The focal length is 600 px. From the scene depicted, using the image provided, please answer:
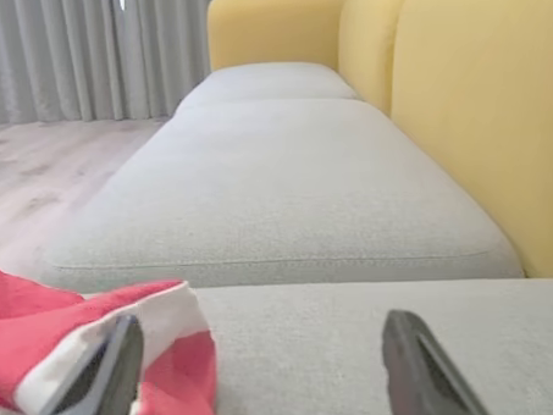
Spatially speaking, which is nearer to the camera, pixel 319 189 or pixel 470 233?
pixel 470 233

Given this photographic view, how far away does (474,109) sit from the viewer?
915 mm

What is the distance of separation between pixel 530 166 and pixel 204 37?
10.571ft

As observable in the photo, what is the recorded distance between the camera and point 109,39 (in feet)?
12.141

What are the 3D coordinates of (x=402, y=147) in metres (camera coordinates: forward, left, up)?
(1.050, -0.213, 0.100)

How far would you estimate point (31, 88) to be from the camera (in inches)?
148.41

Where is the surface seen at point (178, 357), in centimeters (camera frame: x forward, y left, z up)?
(27.7, 4.6, -7.1)

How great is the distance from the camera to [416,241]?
2.144 ft

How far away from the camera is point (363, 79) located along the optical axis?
1.967 meters

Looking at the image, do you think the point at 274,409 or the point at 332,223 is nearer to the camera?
the point at 274,409

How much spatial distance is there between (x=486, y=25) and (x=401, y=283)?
0.548 meters

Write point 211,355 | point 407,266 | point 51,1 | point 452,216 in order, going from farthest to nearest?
point 51,1
point 452,216
point 407,266
point 211,355

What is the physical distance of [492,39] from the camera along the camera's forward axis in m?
0.864

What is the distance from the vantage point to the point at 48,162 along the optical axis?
2706 millimetres

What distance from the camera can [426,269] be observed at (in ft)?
2.080

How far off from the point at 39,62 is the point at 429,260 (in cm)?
360.8

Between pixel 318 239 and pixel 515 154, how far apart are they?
27.8cm

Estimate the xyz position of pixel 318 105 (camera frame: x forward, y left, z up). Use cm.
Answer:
(143.5, -9.5, 23.2)

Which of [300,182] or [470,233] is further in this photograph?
[300,182]

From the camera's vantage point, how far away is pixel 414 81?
1373 millimetres

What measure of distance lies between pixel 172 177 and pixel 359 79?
1.294 metres

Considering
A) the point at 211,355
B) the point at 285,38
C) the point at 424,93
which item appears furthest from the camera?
the point at 285,38

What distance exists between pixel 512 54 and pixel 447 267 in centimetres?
31.2
